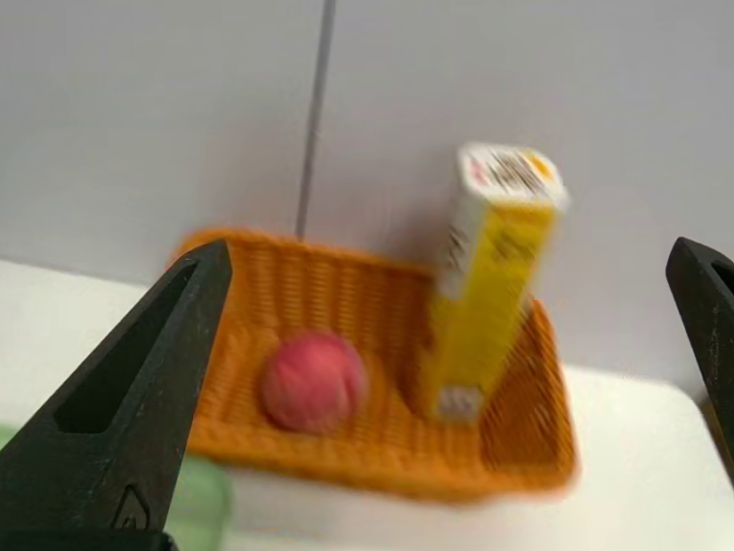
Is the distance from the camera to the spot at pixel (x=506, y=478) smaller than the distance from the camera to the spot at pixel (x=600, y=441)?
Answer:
yes
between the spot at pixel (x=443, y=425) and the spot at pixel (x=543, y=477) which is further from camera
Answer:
That would be the spot at pixel (x=443, y=425).
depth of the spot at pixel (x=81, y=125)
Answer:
Estimated at 44.2 cm.
